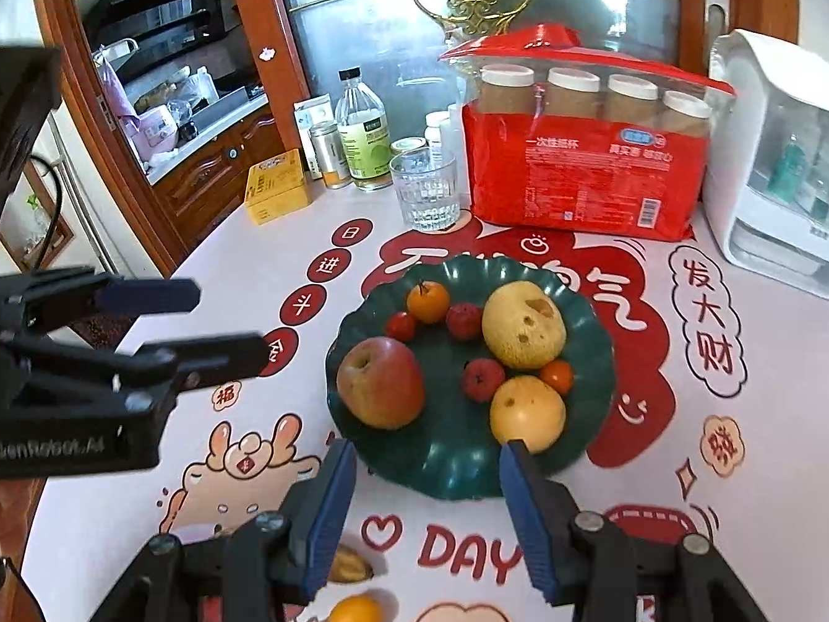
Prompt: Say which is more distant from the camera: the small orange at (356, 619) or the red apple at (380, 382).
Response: The red apple

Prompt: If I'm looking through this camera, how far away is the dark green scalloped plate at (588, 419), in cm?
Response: Around 25.7 centimeters

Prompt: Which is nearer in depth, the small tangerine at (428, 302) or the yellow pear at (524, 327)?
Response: The yellow pear

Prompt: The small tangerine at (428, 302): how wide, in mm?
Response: Around 39 millimeters

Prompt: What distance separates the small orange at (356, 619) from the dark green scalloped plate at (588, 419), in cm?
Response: Around 21.2 centimeters

